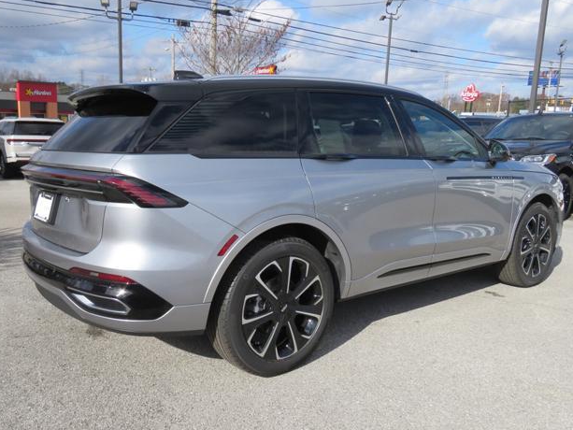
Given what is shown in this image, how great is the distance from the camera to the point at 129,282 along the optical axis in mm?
2549

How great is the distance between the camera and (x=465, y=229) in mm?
4136

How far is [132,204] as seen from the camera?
2532 mm

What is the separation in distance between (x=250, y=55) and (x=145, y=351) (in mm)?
16609

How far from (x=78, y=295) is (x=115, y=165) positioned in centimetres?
74

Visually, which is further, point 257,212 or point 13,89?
point 13,89

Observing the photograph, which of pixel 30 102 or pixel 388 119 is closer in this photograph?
pixel 388 119

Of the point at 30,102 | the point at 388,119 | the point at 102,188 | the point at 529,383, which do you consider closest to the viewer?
the point at 102,188

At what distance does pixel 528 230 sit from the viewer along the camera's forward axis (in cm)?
483

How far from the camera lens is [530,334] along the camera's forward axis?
3845 mm

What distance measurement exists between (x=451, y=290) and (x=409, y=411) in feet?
7.65

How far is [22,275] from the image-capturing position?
483 centimetres

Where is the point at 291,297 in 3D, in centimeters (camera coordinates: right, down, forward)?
(3, 52, 309)

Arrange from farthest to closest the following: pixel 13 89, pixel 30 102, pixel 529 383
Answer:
pixel 13 89 → pixel 30 102 → pixel 529 383

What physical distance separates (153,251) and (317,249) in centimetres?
117

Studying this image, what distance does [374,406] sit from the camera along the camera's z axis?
2811 mm

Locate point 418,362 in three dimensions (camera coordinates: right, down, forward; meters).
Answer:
(0.90, 1.00, 3.34)

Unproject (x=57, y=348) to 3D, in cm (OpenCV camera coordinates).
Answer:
(-156, 90, 336)

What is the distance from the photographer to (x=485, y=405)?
2.85 m

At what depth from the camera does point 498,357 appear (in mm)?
3440

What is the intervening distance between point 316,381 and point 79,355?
157 centimetres

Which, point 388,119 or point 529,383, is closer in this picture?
point 529,383

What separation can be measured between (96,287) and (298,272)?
120 centimetres
